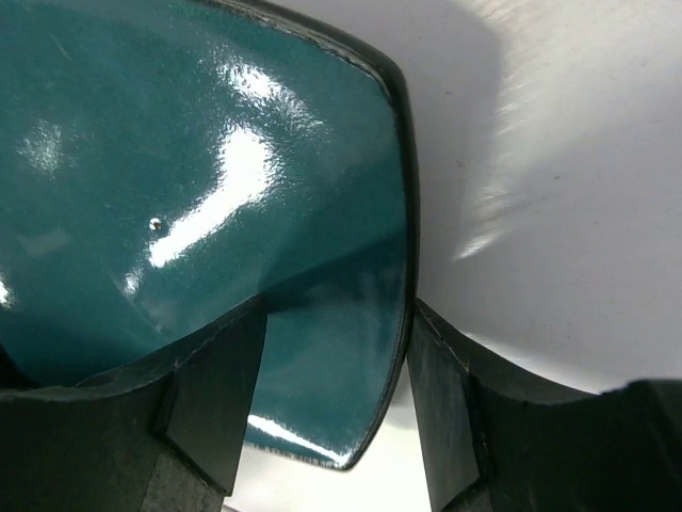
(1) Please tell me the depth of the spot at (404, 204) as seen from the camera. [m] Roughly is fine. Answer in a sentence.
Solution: That's 0.12 metres.
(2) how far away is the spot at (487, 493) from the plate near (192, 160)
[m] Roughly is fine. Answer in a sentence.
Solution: I get 0.12 metres.
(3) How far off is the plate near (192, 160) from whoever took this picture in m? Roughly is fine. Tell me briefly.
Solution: Maybe 0.13 metres.
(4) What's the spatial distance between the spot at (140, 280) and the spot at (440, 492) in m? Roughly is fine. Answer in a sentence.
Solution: I'd say 0.13 metres.
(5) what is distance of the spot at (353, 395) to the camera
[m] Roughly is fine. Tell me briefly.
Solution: 0.16 metres, roughly.
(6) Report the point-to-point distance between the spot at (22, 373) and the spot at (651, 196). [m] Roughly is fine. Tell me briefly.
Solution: Estimated: 0.25 metres.
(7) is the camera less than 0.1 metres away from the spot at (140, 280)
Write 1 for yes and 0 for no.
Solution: 0
